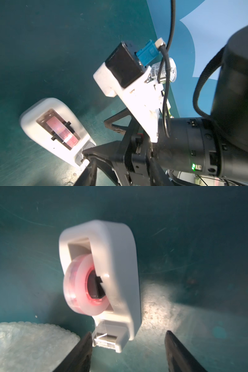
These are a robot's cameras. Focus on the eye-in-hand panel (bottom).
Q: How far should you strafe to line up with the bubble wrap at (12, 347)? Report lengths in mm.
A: The left-right offset of the bubble wrap at (12, 347) with respect to the end effector is 158 mm to the left.
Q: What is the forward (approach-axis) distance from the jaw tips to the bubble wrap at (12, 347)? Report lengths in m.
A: The approach depth from the fingertips to the bubble wrap at (12, 347) is about 0.033 m.
